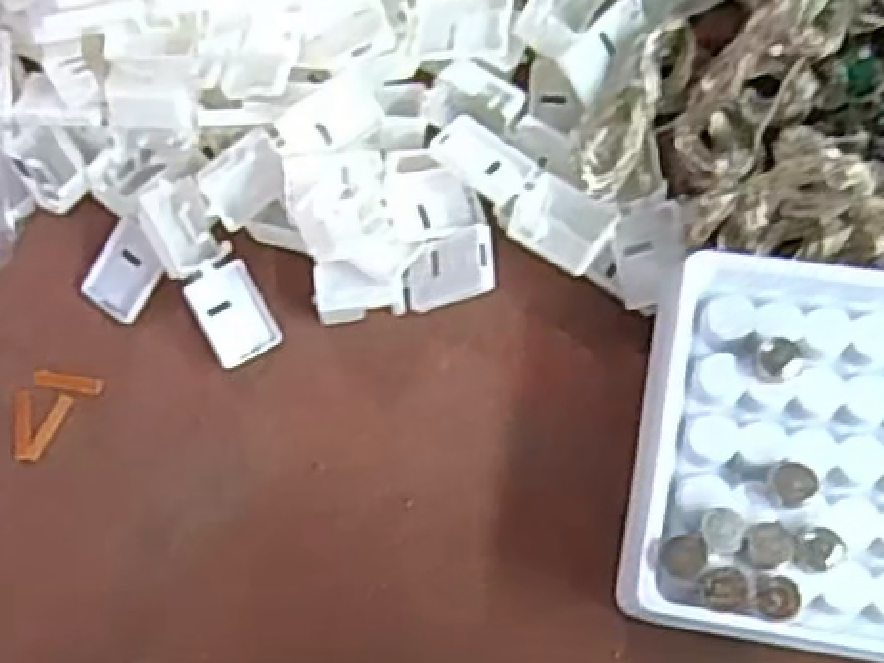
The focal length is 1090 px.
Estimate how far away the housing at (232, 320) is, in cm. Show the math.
Edge pixels: (206, 266), (256, 359)
True size: about 3.1 cm
Apparent size = sqrt((256 - 206)^2 + (359 - 266)^2) = 106 px
Distance from the camera = focal length * true size / apparent size = 1090 * 3.1 / 106 = 31.9 cm
